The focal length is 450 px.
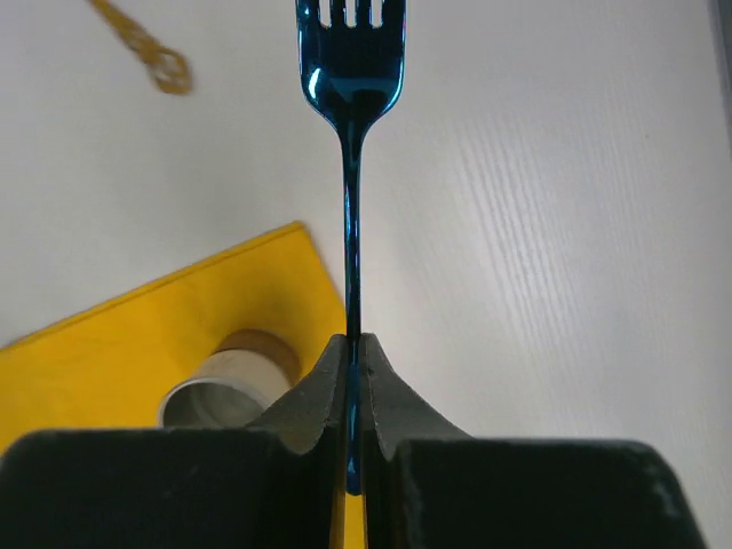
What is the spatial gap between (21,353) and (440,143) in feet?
1.165

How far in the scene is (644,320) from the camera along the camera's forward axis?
12.15 inches

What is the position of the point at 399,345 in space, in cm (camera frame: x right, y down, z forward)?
(2.5, 4.9, 32.5)

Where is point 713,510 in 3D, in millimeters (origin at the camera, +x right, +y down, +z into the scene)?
(282, 189, 361)

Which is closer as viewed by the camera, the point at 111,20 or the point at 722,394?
the point at 111,20

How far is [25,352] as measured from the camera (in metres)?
0.347

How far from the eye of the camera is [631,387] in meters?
0.327

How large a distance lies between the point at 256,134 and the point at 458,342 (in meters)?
0.196

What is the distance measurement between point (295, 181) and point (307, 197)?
1.2 cm

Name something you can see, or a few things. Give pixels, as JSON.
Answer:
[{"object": "blue fork", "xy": [351, 172]}]

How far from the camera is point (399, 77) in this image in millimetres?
117

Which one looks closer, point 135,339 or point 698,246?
point 698,246

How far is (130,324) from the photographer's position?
33.2cm

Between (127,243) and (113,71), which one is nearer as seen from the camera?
(113,71)

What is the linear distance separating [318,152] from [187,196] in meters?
0.094

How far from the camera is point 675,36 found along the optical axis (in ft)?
0.821

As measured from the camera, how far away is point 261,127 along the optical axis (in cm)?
28.0

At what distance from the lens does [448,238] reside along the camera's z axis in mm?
297
